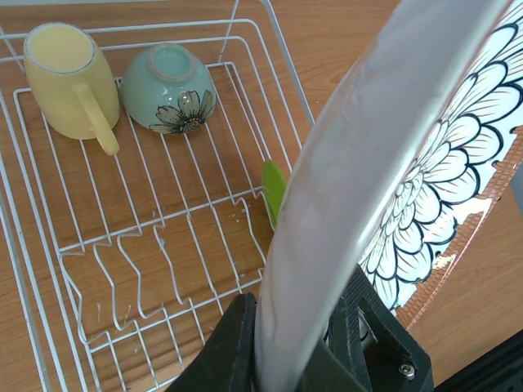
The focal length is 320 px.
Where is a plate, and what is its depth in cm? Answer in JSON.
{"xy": [458, 162], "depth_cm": 18.1}
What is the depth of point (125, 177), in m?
0.386
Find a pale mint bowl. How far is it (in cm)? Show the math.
Pixel: (171, 87)
Edge pixels: (131, 63), (206, 119)
Span in the image = sqrt((206 - 131)**2 + (119 - 63)**2) = 94 px
Actual span ~ 10.8 cm
Depth = focal length * actual span / span in the image = 320 * 10.8 / 94 = 36.8 cm
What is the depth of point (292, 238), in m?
0.072
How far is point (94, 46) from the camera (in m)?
0.295
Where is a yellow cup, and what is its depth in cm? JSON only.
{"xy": [69, 82], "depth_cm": 28.7}
